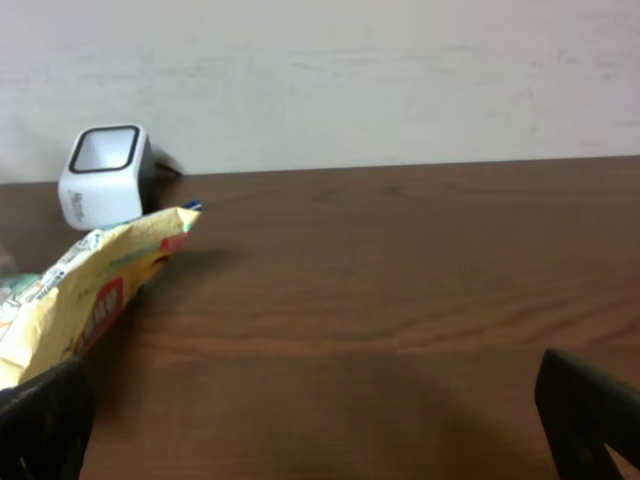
The depth of the point at (239, 239) is 46.5 centimeters.
The nearer to the camera, of the point at (619, 340) and the point at (320, 114), is the point at (619, 340).
Depth-wise, of the point at (159, 35) and the point at (439, 291), the nearer is the point at (439, 291).
Out of the point at (382, 91) and the point at (395, 314), closest to the camera is the point at (395, 314).
